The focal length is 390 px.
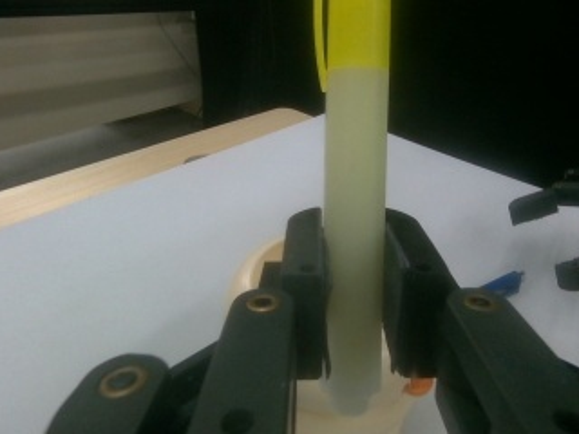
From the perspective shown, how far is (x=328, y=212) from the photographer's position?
9.2cm

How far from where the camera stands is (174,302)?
296 mm

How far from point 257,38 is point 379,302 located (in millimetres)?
1367

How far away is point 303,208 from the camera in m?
0.41

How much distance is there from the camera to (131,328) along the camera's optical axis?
0.906 ft

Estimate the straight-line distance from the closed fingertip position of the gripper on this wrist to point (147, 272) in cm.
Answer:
24.8

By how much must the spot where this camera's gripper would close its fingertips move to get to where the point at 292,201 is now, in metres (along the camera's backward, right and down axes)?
(-0.306, -0.013, -0.024)

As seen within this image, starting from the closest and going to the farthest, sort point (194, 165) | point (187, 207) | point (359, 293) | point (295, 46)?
point (359, 293), point (187, 207), point (194, 165), point (295, 46)

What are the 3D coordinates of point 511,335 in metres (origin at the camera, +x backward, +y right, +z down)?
(-0.060, 0.035, 0.019)

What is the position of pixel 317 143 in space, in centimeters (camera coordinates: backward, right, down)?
(-53.9, 3.9, -10.0)

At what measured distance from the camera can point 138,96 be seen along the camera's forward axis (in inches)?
63.20

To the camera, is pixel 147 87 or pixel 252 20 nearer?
pixel 252 20

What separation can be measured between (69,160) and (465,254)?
1.69 m

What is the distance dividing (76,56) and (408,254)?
160.2cm

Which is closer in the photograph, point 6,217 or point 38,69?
point 6,217

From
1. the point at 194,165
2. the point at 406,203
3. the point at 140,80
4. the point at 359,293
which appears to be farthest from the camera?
the point at 140,80

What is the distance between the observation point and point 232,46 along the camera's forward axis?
4.589 ft

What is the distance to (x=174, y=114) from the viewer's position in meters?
2.05

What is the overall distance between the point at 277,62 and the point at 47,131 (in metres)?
0.85

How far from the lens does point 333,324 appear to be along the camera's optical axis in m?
0.09

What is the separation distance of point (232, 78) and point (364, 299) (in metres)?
1.49

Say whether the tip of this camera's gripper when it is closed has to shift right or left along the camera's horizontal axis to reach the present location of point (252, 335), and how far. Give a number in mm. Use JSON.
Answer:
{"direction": "left", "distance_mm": 22}

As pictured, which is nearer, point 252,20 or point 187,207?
point 187,207

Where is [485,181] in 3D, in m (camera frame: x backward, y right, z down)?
(-0.486, 0.251, -0.045)

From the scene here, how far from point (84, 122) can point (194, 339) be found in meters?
1.49

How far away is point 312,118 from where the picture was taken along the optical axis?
2.005 ft

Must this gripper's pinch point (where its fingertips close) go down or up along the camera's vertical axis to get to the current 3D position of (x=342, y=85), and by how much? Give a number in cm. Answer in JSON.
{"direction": "up", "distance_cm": 3.6}
